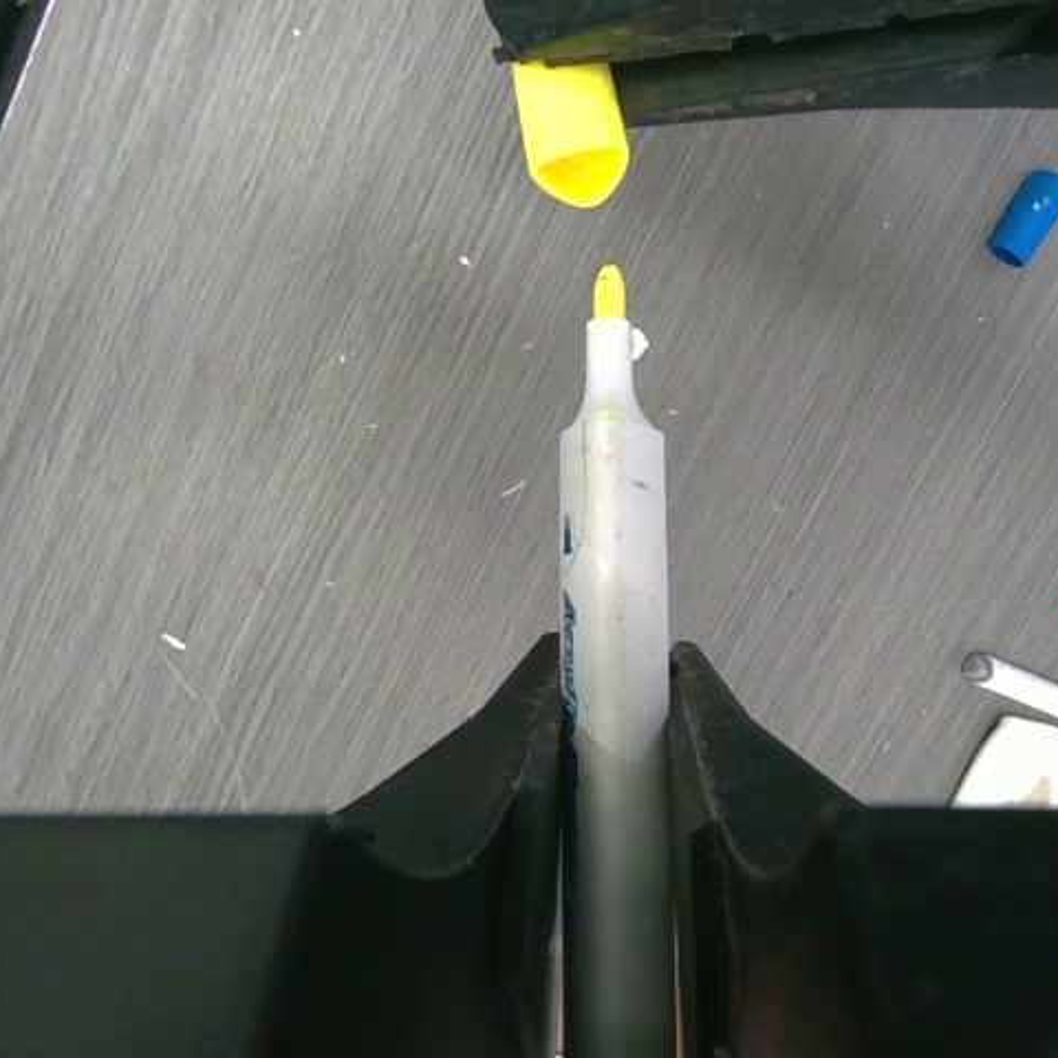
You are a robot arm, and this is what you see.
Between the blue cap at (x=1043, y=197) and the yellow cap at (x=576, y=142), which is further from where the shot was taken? blue cap
